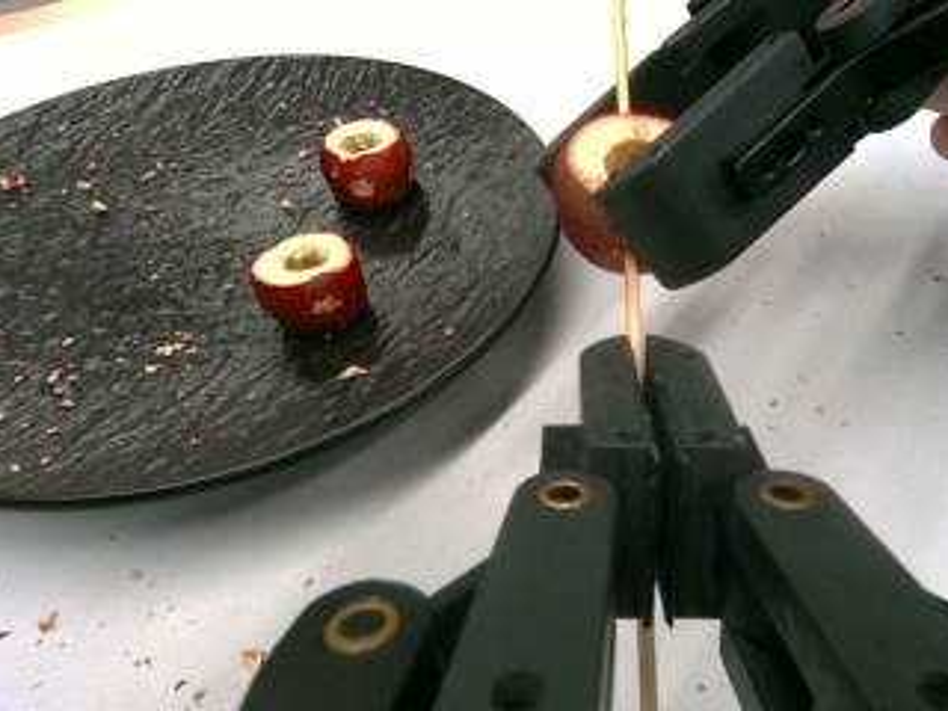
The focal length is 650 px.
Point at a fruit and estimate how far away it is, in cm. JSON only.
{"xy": [306, 279], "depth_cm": 16.5}
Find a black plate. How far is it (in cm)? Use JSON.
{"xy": [84, 288], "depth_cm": 18.7}
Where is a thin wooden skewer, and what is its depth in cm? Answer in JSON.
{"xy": [629, 265], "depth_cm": 10.9}
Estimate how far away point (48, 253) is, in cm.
19.5
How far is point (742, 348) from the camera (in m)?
0.193
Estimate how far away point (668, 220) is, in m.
0.106
